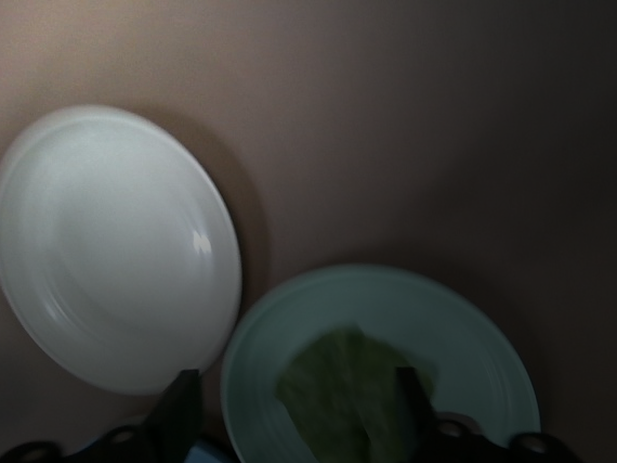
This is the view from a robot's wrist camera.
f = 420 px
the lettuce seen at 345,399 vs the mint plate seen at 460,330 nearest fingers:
the lettuce
